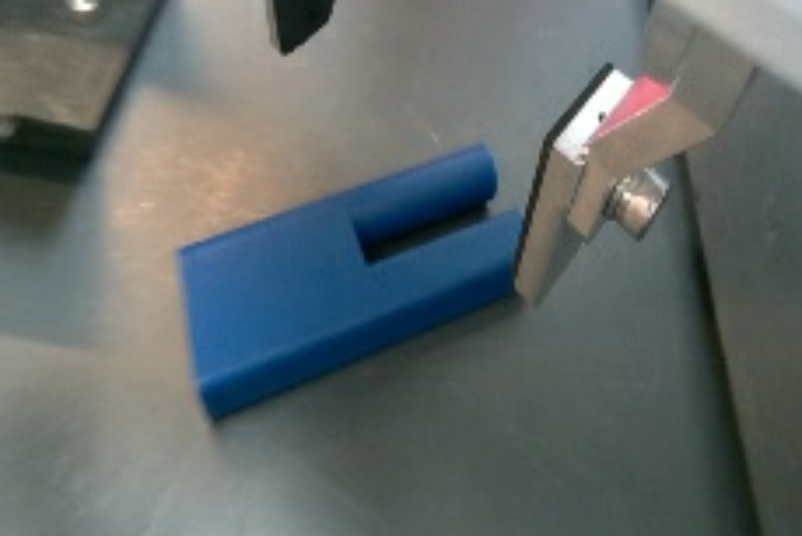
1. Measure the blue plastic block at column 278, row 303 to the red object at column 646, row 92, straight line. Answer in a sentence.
It comes to 9.7 centimeters.
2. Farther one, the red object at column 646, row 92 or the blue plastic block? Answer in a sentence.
The blue plastic block is further away.
